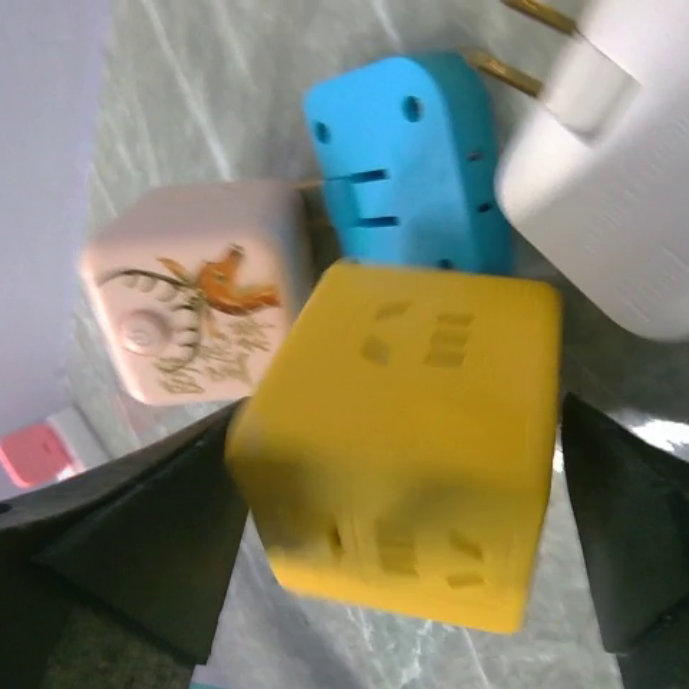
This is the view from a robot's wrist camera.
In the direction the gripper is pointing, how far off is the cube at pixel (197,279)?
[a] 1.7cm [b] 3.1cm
b
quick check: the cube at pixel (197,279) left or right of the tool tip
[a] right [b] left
b
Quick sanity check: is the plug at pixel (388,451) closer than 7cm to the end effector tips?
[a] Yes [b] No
a
